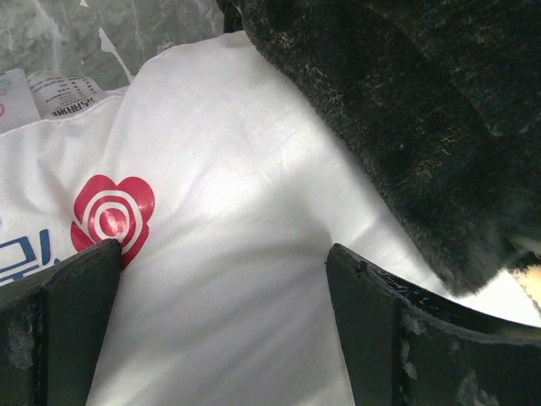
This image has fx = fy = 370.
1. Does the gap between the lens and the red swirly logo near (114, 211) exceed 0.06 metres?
yes
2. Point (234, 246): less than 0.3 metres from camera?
yes
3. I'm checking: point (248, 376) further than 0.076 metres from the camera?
yes
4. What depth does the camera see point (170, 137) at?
0.148 metres
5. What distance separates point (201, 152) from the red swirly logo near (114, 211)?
0.042 metres
